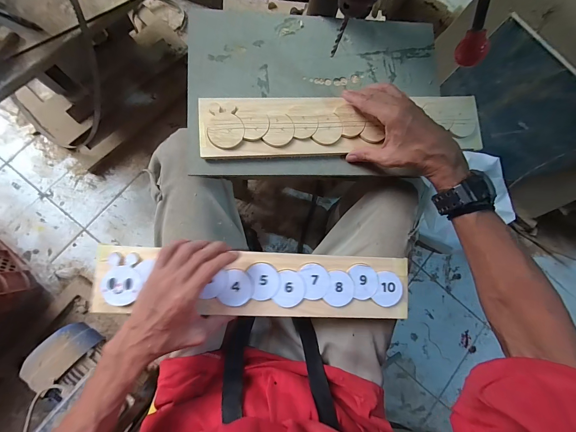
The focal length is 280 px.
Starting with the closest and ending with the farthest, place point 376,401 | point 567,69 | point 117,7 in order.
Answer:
1. point 376,401
2. point 117,7
3. point 567,69

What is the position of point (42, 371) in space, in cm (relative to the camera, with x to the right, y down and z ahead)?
(-53.6, 33.9, 60.5)

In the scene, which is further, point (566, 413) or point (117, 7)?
point (117, 7)

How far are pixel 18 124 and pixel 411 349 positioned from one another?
4.586 ft

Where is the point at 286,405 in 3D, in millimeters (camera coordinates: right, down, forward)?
(-1, 238, 348)

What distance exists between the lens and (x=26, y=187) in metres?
0.829

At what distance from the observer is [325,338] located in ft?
1.347

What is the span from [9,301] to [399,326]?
43.04 inches

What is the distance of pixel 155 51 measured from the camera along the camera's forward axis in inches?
33.10

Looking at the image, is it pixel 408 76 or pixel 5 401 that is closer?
pixel 408 76

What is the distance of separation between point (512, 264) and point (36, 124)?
3.838 ft

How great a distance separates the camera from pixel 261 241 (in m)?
0.881

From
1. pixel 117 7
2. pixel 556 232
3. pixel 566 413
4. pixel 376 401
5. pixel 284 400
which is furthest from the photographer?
pixel 556 232

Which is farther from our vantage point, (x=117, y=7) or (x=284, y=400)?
(x=117, y=7)

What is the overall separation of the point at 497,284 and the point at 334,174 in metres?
0.224

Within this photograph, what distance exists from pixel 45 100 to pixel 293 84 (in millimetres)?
854

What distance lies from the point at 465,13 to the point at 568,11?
193 mm

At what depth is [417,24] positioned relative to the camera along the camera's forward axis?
430 mm

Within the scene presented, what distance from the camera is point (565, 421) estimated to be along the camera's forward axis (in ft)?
0.693

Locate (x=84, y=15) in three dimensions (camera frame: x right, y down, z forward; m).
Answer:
(-0.388, -0.382, 0.529)

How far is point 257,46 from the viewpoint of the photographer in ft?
1.297

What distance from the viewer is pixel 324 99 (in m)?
0.379

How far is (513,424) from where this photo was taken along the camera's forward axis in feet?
0.776
